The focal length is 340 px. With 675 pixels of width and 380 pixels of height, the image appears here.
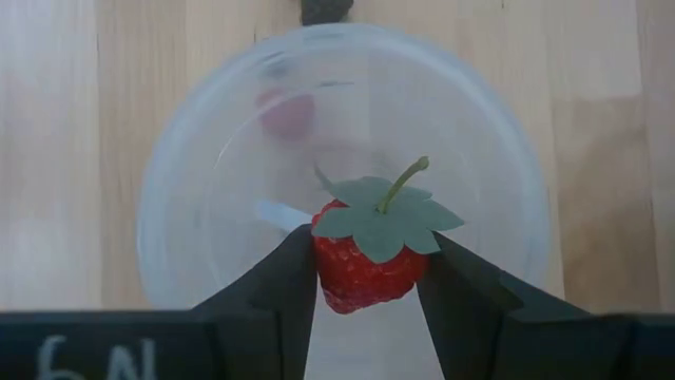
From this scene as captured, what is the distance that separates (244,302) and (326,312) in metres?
0.119

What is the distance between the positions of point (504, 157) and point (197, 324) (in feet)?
0.561

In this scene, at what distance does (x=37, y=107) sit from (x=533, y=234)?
0.260 m

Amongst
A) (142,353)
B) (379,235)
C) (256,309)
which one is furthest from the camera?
(379,235)

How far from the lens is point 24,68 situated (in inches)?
6.92

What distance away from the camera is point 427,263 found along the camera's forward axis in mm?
92

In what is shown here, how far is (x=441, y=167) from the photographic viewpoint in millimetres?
171

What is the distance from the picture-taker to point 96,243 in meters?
0.172

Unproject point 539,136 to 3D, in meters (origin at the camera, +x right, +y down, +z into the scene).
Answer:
(0.102, -0.026, 0.173)

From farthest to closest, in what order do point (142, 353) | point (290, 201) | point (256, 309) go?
1. point (290, 201)
2. point (256, 309)
3. point (142, 353)

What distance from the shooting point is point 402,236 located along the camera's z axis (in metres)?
0.088

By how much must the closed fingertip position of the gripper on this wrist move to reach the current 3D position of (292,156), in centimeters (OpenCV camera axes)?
(-3.2, -3.4, 5.8)

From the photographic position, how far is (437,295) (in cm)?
8.7

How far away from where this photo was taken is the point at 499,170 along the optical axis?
0.171 meters

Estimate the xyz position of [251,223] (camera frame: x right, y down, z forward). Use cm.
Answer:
(-4.2, 1.7, 16.9)

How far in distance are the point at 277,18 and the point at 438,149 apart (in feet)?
0.347

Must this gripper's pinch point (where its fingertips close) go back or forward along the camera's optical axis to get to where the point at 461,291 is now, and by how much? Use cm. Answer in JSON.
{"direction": "back", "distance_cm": 3.4}

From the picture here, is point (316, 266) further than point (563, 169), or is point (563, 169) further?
point (563, 169)

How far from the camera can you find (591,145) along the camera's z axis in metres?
0.172

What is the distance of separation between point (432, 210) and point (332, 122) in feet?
0.282

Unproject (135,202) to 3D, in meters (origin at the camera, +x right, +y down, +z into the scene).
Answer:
(-0.102, 0.007, 0.172)

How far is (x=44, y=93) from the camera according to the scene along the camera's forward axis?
0.575 ft

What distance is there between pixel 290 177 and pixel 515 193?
11.2 cm

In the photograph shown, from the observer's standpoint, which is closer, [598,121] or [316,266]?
[316,266]

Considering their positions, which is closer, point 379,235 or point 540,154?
point 379,235

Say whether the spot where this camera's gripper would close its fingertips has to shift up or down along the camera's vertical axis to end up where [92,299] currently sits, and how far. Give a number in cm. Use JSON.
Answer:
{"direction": "down", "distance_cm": 3.7}

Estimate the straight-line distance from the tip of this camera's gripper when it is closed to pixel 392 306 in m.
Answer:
0.074
